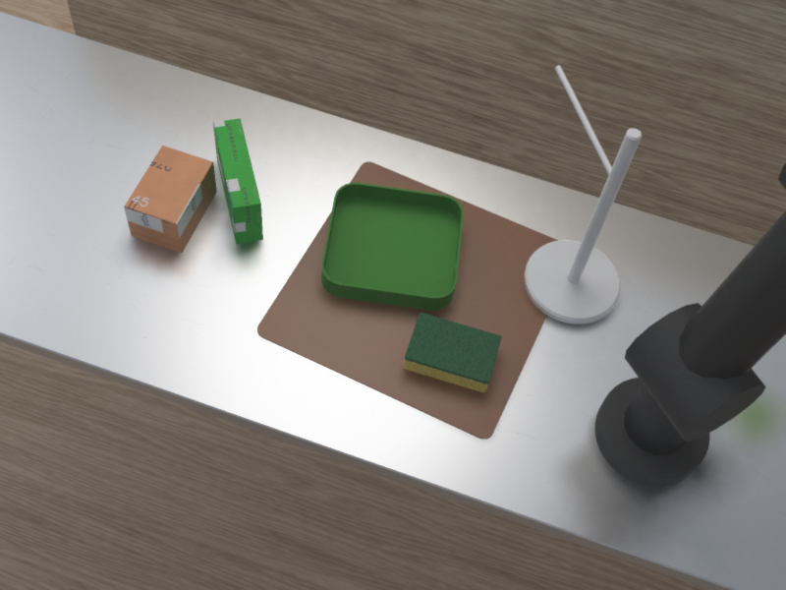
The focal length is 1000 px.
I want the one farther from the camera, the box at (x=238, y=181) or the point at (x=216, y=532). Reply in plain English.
Between the box at (x=238, y=181) and the point at (x=216, y=532), the one lying at greater depth is the point at (x=216, y=532).
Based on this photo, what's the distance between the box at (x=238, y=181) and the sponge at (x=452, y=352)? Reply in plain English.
As the crow flies, the box at (x=238, y=181) to the sponge at (x=452, y=352) is 1.2 ft.
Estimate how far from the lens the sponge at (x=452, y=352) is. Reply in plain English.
The sponge at (x=452, y=352) lies at roughly 4.3 ft from the camera.
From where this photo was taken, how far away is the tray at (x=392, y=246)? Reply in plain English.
From where the picture was taken, the tray at (x=392, y=246) is about 4.7 ft away.
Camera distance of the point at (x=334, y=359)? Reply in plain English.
From the lens, the point at (x=334, y=359) is about 4.4 ft away.
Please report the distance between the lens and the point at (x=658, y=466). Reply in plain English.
Seen from the camera, the point at (x=658, y=466) lies at a depth of 4.1 ft.
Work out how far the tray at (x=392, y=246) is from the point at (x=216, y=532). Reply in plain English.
The distance separating the tray at (x=392, y=246) and the point at (x=216, y=532) is roughly 2.4 ft.
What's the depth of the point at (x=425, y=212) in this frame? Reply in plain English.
The distance from the camera to the point at (x=425, y=212) is 4.8 ft.
